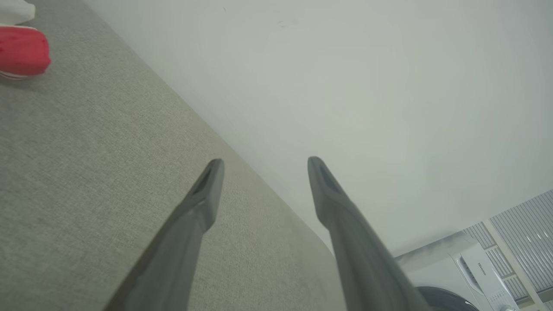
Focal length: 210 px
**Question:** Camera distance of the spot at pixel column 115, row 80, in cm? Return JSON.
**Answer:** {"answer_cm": 28.2}

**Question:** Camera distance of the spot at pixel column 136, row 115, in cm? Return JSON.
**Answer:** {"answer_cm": 27.8}

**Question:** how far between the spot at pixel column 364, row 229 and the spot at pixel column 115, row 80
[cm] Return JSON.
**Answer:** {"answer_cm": 34.7}

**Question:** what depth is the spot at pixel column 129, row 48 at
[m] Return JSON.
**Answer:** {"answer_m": 0.366}

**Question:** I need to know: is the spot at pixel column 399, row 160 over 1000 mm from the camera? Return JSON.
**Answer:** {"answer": false}

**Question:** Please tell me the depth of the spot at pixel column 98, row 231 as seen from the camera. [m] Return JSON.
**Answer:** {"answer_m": 0.170}

